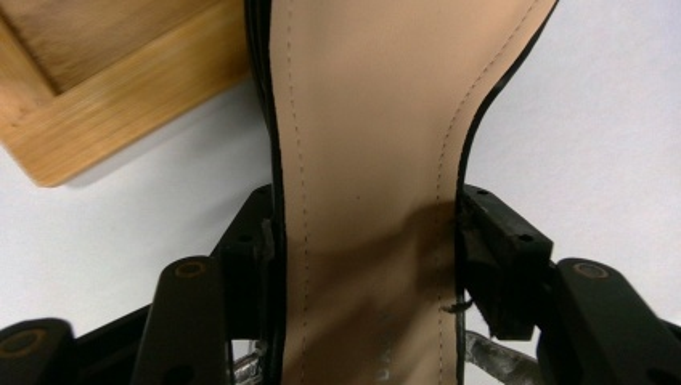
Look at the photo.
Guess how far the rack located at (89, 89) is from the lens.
4.0 inches

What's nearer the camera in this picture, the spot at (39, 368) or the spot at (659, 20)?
the spot at (39, 368)

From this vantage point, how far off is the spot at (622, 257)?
5.5 inches

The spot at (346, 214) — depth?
2.8 inches

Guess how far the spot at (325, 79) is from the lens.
2.6 inches

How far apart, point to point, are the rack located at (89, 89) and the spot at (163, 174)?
1.2 inches

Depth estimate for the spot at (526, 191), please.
5.1 inches

